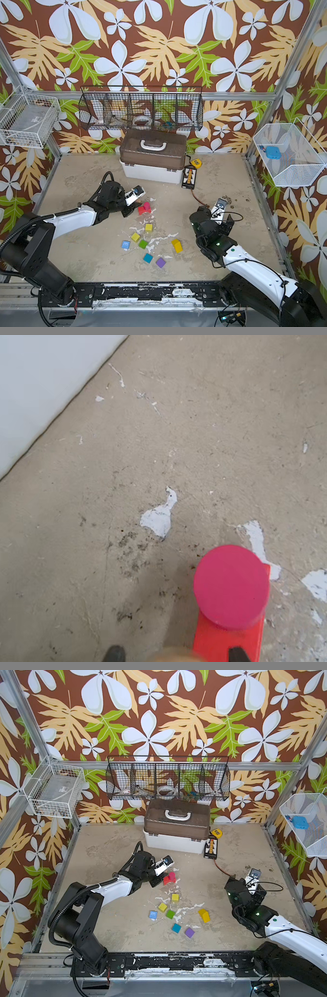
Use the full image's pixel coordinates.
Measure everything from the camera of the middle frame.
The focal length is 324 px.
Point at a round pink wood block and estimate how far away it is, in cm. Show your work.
Position in the image: (232, 585)
Edges: (193, 582), (268, 593)
Apparent span = √((268 - 193)² + (593 - 582)²) = 76 px
Real span ≈ 2.9 cm
Depth = focal length · real span / apparent span = 324 · 2.9 / 76 = 12.4 cm
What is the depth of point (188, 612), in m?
0.18
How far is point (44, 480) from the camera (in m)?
0.24
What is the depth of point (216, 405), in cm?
23.3
